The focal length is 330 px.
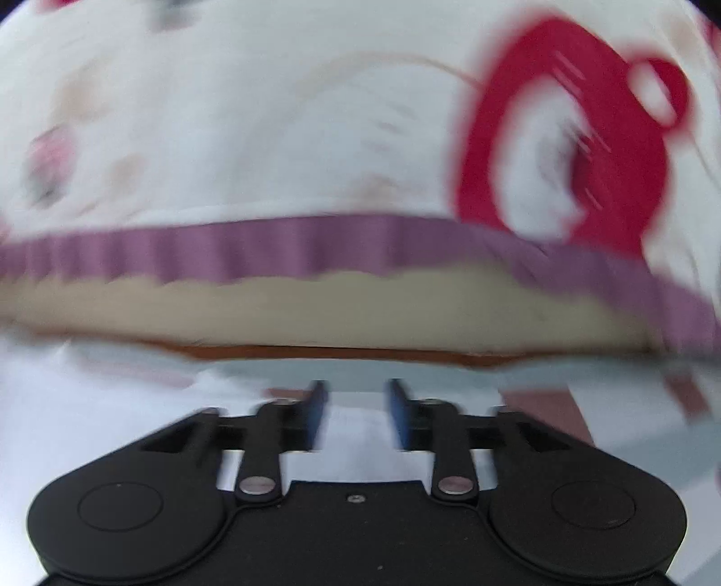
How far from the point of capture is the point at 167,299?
25.4cm

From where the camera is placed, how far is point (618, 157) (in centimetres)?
16.0

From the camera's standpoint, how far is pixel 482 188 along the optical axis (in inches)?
7.45

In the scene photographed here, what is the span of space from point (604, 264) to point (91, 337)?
0.49m

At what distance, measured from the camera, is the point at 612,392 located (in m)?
0.23

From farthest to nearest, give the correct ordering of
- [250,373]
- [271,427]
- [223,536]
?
[250,373] > [271,427] > [223,536]

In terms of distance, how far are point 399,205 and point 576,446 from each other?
178 millimetres

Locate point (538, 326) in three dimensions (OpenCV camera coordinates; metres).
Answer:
(0.160, 0.014, 0.267)

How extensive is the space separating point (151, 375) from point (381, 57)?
0.29 meters

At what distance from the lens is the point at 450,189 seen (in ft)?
0.65

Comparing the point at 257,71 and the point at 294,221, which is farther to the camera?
the point at 294,221

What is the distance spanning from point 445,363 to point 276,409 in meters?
0.20

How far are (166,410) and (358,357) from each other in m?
0.16

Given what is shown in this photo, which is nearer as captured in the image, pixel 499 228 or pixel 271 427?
pixel 271 427

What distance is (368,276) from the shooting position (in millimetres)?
241

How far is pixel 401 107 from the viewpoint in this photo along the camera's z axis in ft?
0.56

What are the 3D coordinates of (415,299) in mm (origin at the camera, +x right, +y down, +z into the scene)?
(44, -9, 253)

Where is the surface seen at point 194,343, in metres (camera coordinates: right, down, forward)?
(-0.149, 0.030, 0.281)

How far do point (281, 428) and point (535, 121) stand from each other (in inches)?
8.24

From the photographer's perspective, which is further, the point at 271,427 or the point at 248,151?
the point at 248,151

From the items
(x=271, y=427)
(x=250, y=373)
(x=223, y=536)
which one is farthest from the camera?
(x=250, y=373)

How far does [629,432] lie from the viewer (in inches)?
7.63

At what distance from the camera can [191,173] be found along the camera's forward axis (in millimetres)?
194
